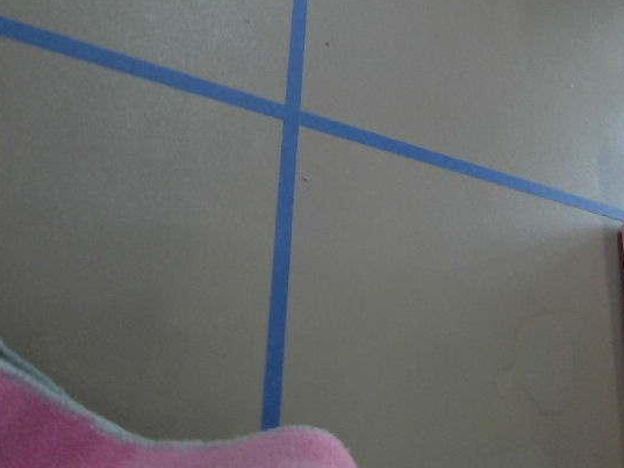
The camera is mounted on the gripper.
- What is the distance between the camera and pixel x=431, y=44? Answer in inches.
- about 15.3 inches
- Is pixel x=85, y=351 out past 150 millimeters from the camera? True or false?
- true
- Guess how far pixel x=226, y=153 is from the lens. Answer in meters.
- about 0.290 meters
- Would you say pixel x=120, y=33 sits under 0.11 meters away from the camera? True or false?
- false
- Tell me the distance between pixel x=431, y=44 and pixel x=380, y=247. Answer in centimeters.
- about 16.6 centimeters
